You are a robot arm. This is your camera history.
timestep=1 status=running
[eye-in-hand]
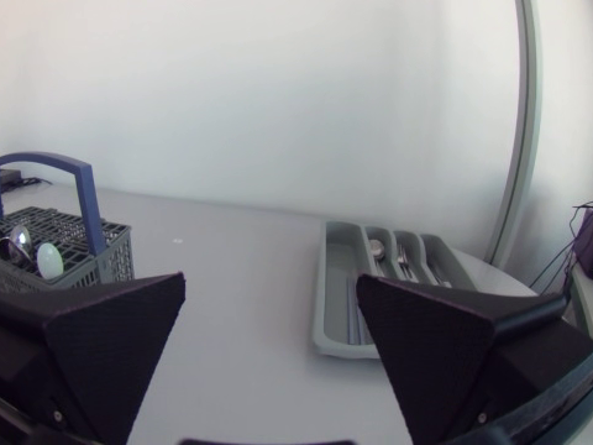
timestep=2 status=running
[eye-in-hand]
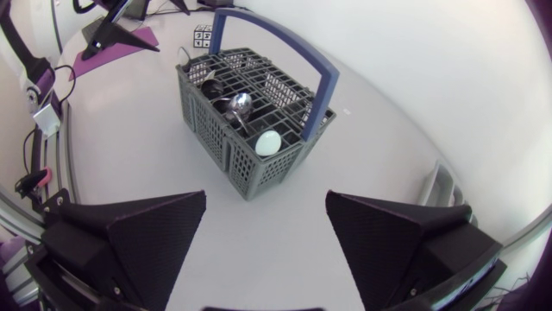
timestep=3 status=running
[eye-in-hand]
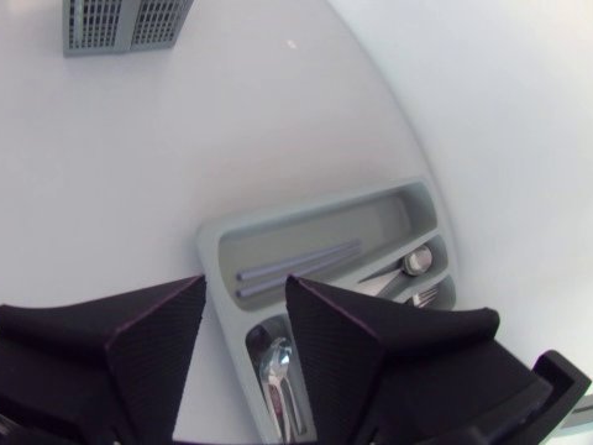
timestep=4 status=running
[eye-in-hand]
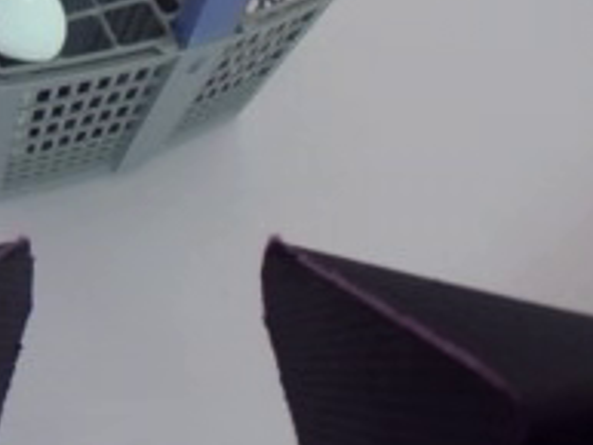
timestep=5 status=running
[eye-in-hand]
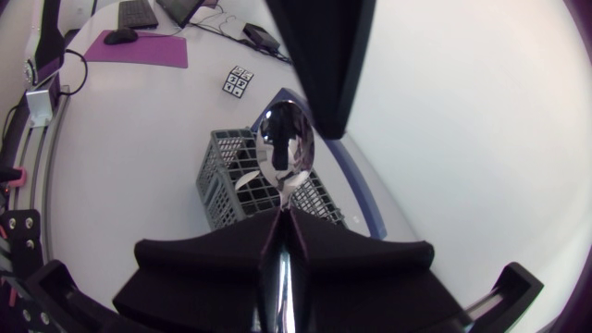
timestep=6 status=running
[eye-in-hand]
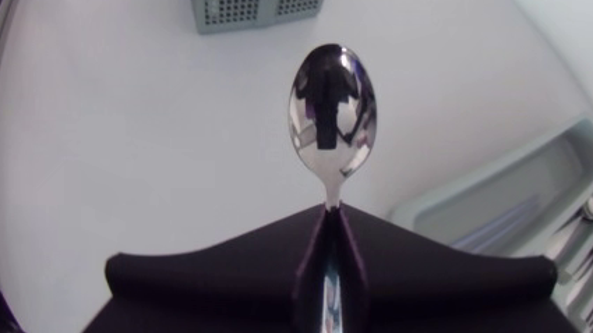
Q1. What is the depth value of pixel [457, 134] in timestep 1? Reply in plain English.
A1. Roughly 73.0 cm.

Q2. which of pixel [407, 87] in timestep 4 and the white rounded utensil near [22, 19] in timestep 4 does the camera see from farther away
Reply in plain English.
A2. Pixel [407, 87] in timestep 4 is the more distant one.

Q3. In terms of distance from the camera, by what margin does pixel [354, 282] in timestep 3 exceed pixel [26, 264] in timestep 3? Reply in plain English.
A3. It's 13.0 cm deeper.

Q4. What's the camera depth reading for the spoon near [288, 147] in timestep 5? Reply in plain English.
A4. Somewhere near 9.5 cm.

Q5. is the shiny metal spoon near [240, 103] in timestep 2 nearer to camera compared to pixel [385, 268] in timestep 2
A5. Nope

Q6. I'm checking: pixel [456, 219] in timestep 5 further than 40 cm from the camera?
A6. Yep

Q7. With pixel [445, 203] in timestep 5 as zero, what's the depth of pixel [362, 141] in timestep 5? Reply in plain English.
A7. By about 22.9 cm.

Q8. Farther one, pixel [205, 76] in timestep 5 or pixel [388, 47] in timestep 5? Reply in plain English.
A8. That's pixel [388, 47] in timestep 5.

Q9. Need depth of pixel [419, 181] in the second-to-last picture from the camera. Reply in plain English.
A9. 61.1 cm.

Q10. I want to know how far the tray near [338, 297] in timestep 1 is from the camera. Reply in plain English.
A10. Roughly 43.2 cm.

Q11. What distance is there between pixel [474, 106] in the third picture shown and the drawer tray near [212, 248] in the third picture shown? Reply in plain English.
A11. approx 56.7 cm

